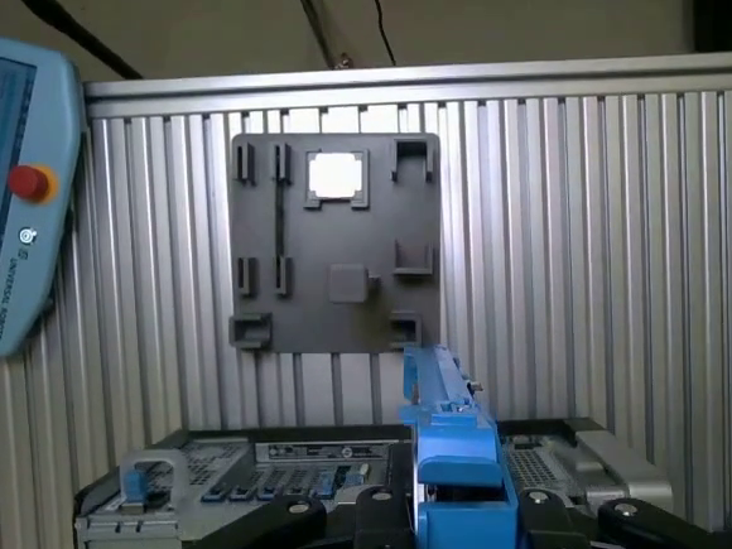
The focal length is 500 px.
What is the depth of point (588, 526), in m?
0.117
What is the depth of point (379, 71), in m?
0.499
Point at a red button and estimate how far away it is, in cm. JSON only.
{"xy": [27, 179], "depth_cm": 45.6}
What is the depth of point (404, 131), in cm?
51.2
